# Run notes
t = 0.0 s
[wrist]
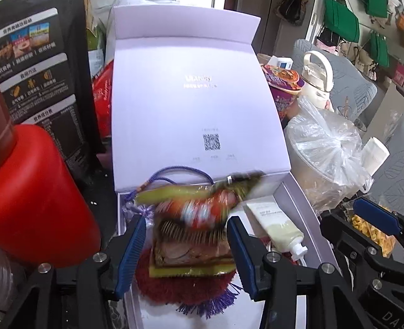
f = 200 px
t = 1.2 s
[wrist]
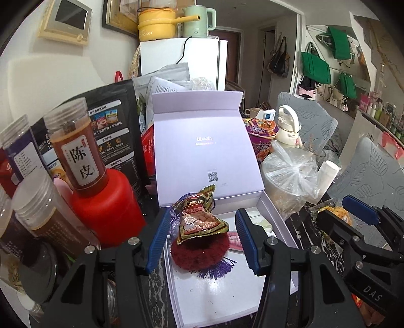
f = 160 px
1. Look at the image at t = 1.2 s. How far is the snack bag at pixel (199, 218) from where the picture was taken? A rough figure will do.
Close to 10 in.
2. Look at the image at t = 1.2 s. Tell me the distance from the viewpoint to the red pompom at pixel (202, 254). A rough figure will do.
The camera is 9 in from the red pompom at pixel (202, 254).
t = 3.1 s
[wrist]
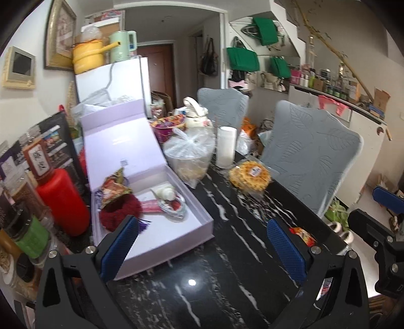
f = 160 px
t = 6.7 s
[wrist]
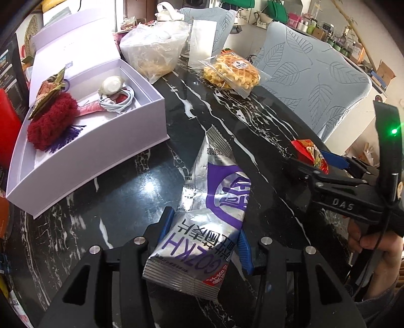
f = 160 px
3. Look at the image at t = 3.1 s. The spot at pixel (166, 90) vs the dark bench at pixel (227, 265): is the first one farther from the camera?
yep
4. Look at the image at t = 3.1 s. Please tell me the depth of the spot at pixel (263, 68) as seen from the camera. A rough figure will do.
The depth is 75 in.
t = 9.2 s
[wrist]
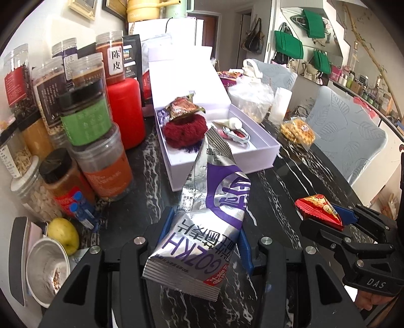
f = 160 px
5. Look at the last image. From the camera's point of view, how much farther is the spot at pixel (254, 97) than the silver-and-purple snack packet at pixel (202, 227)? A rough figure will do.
Something like 12 in.
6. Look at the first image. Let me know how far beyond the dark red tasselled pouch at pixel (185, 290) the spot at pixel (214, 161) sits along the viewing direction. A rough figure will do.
The gap is 3 in.
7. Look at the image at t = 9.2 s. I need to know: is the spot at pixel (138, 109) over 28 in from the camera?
nope
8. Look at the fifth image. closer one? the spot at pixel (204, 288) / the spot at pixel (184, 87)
I'd say the spot at pixel (204, 288).
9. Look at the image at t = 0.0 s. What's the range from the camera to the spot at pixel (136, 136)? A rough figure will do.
The spot at pixel (136, 136) sits about 8 in away.
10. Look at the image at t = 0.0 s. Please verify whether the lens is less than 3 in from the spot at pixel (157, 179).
nope
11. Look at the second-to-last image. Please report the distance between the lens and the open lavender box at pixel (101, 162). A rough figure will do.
Maybe 6 in.
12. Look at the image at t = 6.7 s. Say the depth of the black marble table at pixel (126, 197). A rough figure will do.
Estimated at 6 in.
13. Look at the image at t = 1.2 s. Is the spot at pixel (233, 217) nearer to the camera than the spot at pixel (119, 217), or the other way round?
The spot at pixel (119, 217).
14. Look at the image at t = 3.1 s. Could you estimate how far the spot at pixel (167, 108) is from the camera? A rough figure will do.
I'd estimate 43 in.
